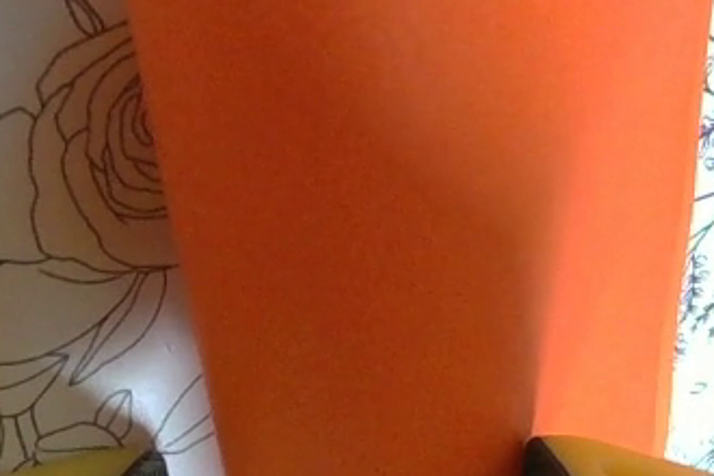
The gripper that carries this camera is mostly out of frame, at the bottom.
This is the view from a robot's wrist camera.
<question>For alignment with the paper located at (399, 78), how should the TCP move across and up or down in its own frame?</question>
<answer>right by 0.6cm and up by 4.4cm</answer>
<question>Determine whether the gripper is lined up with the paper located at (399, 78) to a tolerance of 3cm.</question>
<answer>no</answer>
